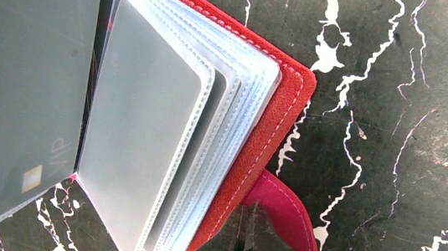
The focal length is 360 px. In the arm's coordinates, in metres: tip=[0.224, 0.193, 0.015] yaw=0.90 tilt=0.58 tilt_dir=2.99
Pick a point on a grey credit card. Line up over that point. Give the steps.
Grey credit card: at (22, 28)
Where the gripper would land: (252, 207)
Error right in the picture: about -0.050 m
Error up in the picture: about 0.071 m
Picture right, in the arm's axes = (cos(yaw), sin(yaw)) = (cos(0.90), sin(0.90)) = (0.622, 0.783)
Picture up, in the arm's axes = (-sin(yaw), cos(yaw)) = (-0.783, 0.622)
Move = error right * picture right + error up * picture up = -0.050 * (0.622, 0.783) + 0.071 * (-0.783, 0.622) = (-0.087, 0.005) m
Target = tip + move = (0.224, 0.193) + (-0.087, 0.005) = (0.137, 0.198) m
Distance to move = sqrt((-0.087)^2 + 0.005^2) = 0.087 m
Already lined up (within 0.02 m)? 0.087 >= 0.02, so no
